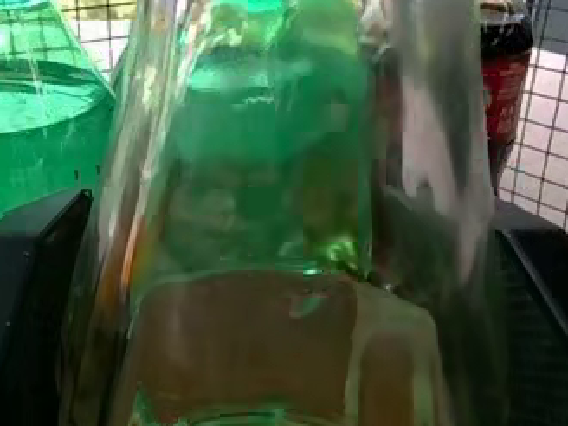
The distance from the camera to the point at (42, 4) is 129 millimeters.
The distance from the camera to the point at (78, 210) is 81 millimeters.
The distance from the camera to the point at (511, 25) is 257 millimeters.
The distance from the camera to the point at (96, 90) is 137 millimeters.
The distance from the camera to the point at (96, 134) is 133 millimeters.
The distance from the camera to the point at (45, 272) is 70 millimeters.
